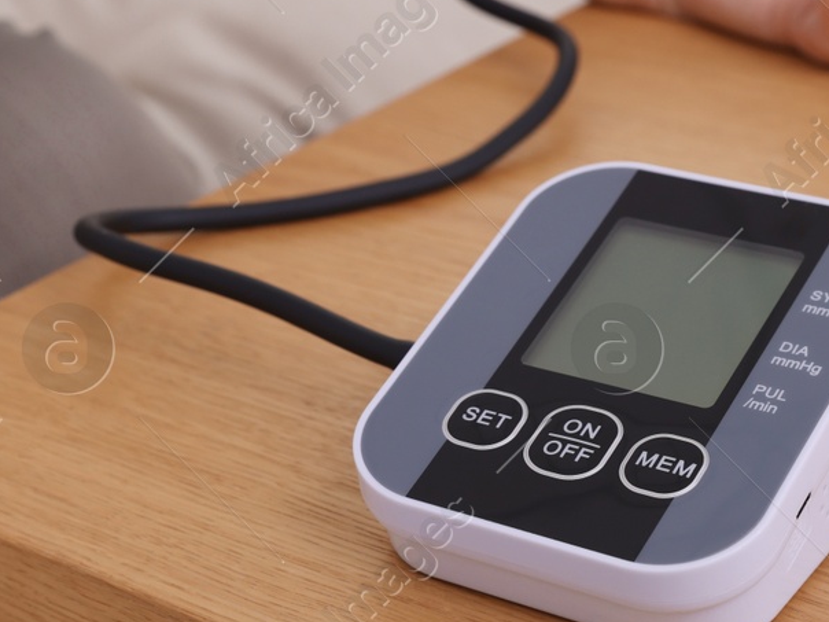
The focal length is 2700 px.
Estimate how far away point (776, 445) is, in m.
0.58
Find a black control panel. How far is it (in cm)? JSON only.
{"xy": [636, 364], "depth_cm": 60.9}
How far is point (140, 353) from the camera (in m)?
0.68
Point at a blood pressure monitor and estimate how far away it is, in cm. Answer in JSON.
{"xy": [649, 404], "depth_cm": 60.0}
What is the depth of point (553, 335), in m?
0.62
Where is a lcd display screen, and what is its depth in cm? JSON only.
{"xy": [664, 312], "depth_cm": 62.1}
